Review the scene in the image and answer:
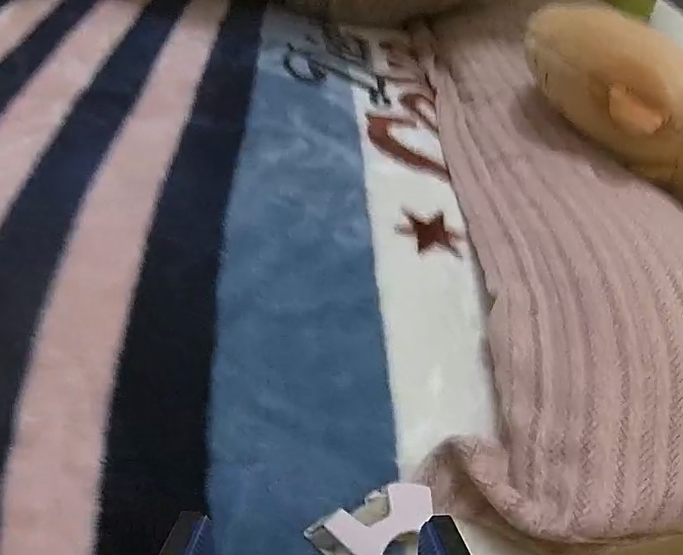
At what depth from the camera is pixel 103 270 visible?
175 millimetres

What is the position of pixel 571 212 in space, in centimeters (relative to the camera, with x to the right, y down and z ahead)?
(11.4, -3.7, 23.6)

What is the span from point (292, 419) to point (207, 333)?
0.141 ft

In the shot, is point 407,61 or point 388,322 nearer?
point 388,322

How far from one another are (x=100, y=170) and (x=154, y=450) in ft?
0.437

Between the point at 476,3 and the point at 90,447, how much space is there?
461 mm

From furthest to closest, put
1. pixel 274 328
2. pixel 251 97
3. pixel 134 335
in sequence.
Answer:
pixel 251 97 > pixel 274 328 > pixel 134 335

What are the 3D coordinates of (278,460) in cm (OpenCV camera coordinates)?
(-2.0, 5.8, 15.3)

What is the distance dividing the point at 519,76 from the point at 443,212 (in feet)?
0.515

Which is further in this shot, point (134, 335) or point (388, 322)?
point (388, 322)

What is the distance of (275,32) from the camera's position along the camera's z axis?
0.373 meters

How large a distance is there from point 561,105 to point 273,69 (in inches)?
7.22

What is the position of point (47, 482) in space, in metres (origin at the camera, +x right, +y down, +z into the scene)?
(-0.085, 0.055, 0.120)

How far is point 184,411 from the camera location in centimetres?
15.2

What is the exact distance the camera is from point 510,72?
35.4 centimetres

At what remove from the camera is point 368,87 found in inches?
14.01

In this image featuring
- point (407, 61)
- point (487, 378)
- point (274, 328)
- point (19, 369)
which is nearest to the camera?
point (19, 369)

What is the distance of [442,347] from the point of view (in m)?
0.210

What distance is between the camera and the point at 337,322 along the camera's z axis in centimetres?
20.0

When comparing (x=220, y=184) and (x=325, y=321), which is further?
(x=220, y=184)

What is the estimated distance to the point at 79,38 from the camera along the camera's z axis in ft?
0.918

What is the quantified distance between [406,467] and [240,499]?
6.1 cm

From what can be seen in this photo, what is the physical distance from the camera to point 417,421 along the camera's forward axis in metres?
0.183
